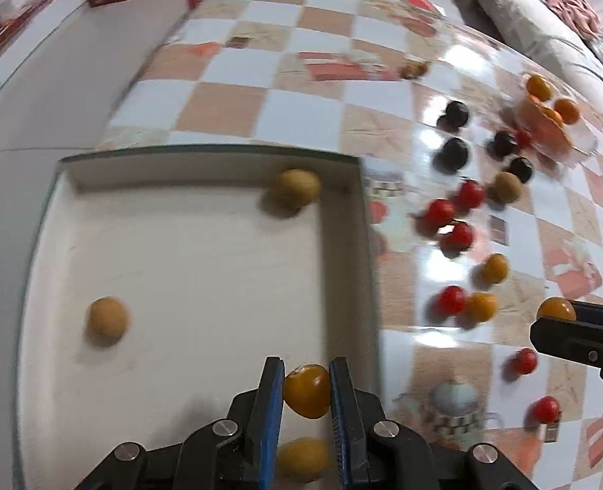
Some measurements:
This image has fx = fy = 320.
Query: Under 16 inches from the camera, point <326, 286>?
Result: Yes.
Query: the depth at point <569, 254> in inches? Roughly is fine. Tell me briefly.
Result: The camera is 9 inches from point <569, 254>.
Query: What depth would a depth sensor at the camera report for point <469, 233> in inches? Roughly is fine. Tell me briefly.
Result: I'd estimate 8 inches.
